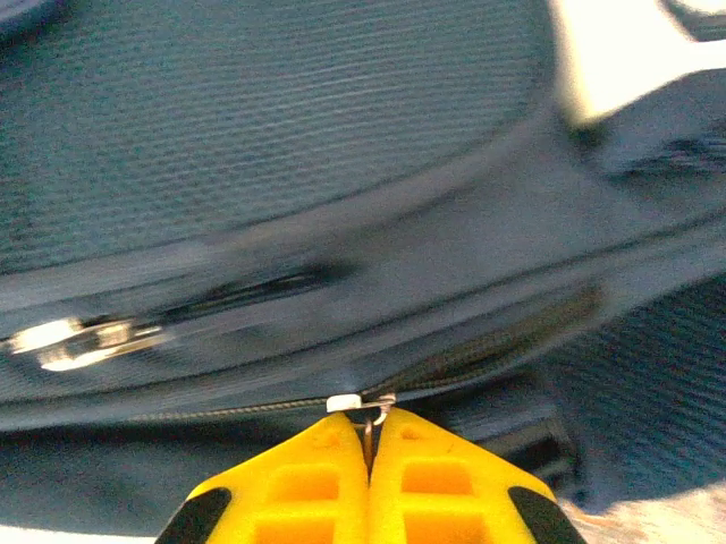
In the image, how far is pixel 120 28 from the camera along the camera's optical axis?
82 mm

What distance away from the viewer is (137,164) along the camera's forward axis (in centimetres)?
7.5

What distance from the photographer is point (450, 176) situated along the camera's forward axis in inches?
3.02

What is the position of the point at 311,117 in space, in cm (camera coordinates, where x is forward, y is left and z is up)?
(8.0, 1.0, 2.8)

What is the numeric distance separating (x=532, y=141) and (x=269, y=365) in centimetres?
6.5

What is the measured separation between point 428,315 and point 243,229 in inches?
1.49

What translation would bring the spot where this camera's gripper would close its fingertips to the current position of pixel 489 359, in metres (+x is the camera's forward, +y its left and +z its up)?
(0.000, -0.025, 0.017)

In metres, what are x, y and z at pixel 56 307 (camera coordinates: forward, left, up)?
(0.072, 0.050, -0.006)

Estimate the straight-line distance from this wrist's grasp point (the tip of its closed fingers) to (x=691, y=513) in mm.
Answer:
154

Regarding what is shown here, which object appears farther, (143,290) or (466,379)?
(466,379)

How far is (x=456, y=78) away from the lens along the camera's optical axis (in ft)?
0.274

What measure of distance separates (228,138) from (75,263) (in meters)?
0.032

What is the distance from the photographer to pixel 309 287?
78mm

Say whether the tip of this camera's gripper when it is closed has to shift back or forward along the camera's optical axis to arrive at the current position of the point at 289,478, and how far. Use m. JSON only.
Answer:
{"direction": "back", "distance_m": 0.023}

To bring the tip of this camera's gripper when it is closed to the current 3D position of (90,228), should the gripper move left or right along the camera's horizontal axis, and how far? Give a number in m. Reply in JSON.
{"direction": "left", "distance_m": 0.046}

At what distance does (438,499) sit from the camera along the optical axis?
6.0cm

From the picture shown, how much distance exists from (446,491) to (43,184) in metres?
0.084

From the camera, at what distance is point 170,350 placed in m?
0.079

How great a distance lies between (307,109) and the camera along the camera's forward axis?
0.263 feet

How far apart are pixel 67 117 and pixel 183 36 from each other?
0.084 feet

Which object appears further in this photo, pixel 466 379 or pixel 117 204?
pixel 466 379

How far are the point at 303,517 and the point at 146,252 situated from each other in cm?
4.6

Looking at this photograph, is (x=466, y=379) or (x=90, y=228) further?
(x=466, y=379)

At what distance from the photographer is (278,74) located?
3.22 inches

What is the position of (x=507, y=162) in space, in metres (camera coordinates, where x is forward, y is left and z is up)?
(0.080, -0.026, 0.020)
